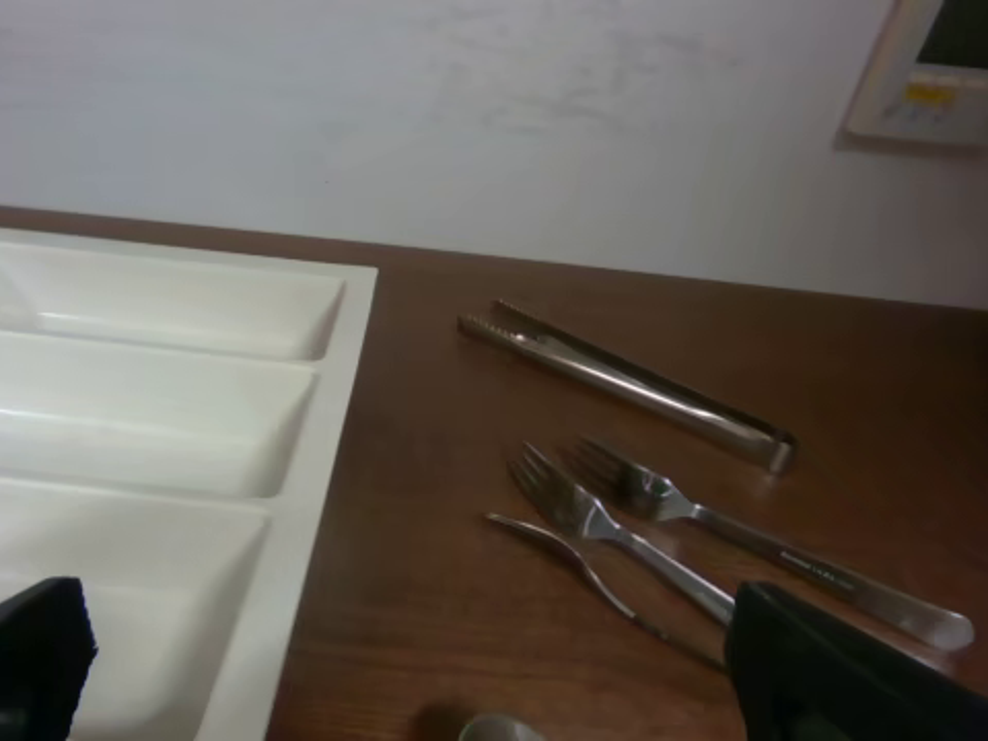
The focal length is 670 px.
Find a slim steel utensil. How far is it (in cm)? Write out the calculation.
Position in the image: (552, 346)
Opposite edges: (498, 323), (790, 455)
Apparent span = √((790 − 498)² + (455 − 323)²) = 320 px
Real span ≈ 21.1 cm
Distance from the camera = focal length × real span / apparent span = 670 × 21.1 / 320 = 44.2 cm
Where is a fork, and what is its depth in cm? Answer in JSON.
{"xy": [643, 490], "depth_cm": 34.3}
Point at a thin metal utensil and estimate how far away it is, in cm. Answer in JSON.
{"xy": [538, 534], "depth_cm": 32.2}
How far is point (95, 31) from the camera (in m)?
0.532
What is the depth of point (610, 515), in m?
0.337
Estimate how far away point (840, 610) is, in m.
0.301
